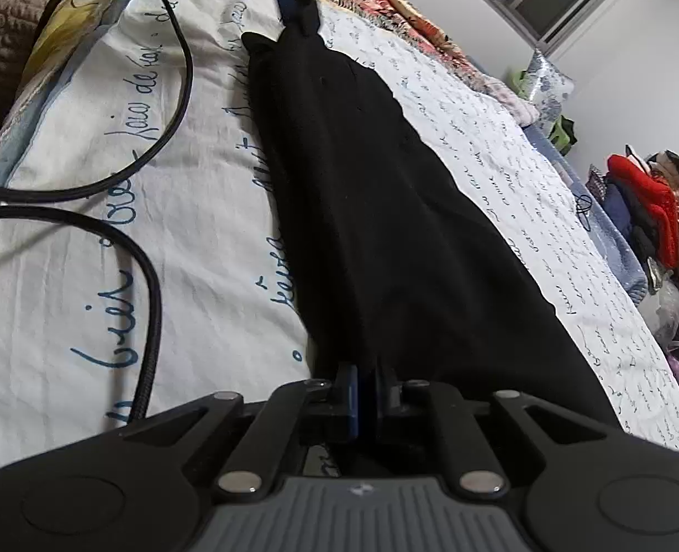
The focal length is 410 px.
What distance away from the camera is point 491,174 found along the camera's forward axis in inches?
20.54

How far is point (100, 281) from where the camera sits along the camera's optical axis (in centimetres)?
12.7

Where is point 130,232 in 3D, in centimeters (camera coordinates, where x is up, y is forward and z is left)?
(1.6, 14.6, 8.2)

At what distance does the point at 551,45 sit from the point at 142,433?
3344 millimetres

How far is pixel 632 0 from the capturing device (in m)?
2.042

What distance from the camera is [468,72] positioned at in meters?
1.385

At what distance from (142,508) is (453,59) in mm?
1669

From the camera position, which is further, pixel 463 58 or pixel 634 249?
pixel 634 249

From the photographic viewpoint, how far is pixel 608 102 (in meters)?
2.503

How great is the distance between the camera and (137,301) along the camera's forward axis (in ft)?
0.433

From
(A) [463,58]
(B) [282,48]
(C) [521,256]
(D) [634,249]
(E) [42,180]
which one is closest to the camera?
(E) [42,180]

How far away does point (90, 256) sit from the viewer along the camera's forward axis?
0.423ft

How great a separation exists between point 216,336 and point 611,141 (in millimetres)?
3307

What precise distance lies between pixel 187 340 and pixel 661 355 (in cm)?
86.3

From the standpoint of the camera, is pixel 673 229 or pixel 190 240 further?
pixel 673 229

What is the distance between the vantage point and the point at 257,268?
173mm

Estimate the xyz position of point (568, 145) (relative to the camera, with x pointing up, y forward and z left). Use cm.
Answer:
(98.9, 266.7, -173.1)

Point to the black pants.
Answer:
[401, 201]
